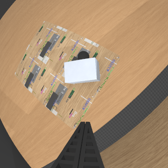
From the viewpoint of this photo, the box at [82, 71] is 35cm away.
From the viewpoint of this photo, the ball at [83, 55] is 38cm away.
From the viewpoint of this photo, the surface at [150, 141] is 55cm away.
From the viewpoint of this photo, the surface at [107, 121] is 38cm away.
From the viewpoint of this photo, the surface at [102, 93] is 39cm away.
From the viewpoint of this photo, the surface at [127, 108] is 101cm away.
